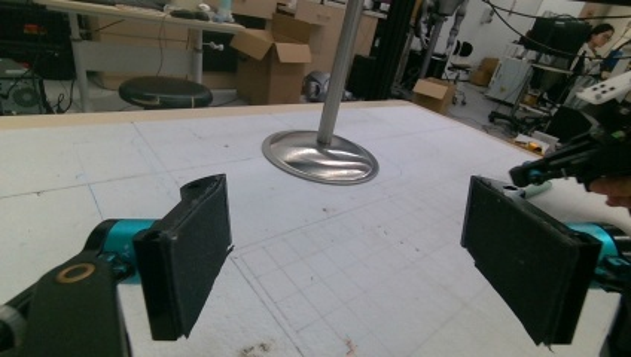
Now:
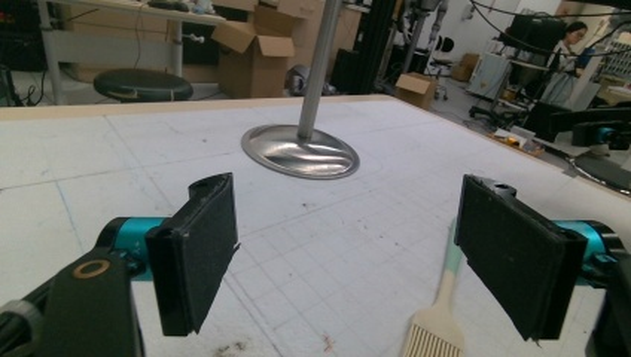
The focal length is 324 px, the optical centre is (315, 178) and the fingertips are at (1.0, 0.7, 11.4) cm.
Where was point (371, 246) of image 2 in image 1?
[391, 251]
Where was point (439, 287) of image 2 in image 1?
[461, 294]
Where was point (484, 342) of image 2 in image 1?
[507, 350]
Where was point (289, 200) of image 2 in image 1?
[309, 204]
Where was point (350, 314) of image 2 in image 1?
[372, 319]
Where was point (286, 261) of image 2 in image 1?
[307, 264]
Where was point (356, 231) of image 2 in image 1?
[376, 236]
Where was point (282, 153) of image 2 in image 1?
[301, 159]
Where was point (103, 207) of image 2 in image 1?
[132, 209]
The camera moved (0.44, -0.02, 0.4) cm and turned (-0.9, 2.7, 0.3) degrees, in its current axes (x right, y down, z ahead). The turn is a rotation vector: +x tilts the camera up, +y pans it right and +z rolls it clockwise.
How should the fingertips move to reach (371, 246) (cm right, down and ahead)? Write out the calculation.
Match in image 1: (391, 251)
Lens distortion: small
Corrected for the turn = (391, 251) rotated by (0.9, -2.7, -0.3) degrees = (375, 245)
Shift in x = 375 - 371 = 4 px, too small to triangulate
Depth ~ 27.2 cm
Right of the camera = (x - centre x) * depth / focal length = (371 - 315) * 27.2 / 324 = 4.7 cm
Down from the camera = (y - centre y) * depth / focal length = (246 - 178) * 27.2 / 324 = 5.7 cm
From the fingertips = (right, down, depth) - fingertips = (4.7, 5.7, 27.2) - (1.0, 0.7, 11.4) = (3.7, 5.0, 15.8) cm
If I closed now, would that point be between the fingertips? no
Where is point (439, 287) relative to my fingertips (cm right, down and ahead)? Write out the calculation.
Match in image 1: (461, 294)
Lens distortion: small
Corrected for the turn = (461, 294) rotated by (0.9, -2.7, -0.3) degrees = (443, 285)
Shift in x = 443 - 439 = 4 px, too small to triangulate
Depth ~ 24.5 cm
Right of the camera = (x - centre x) * depth / focal length = (439 - 315) * 24.5 / 324 = 9.4 cm
Down from the camera = (y - centre y) * depth / focal length = (287 - 178) * 24.5 / 324 = 8.2 cm
From the fingertips = (right, down, depth) - fingertips = (9.4, 8.2, 24.5) - (1.0, 0.7, 11.4) = (8.4, 7.5, 13.1) cm
If I closed now, would that point be between the fingertips? no
